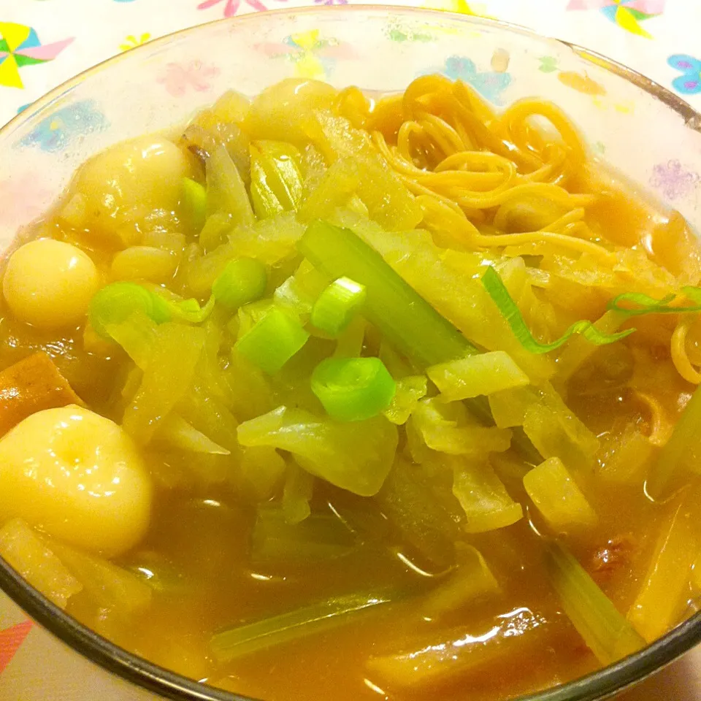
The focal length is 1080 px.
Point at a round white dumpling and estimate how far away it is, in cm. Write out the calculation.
Pixel: (131, 183)
Endpoints: (85, 209), (183, 154)
Size in pixels = sqrt((183 - 85)^2 + (209 - 154)^2) = 112 px
Actual size ≈ 3.3 cm
Distance from the camera = focal length * actual size / size in pixels = 1080 * 3.3 / 112 = 31.8 cm
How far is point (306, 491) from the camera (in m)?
0.258
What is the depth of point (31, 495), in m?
0.249
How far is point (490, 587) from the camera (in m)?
0.251
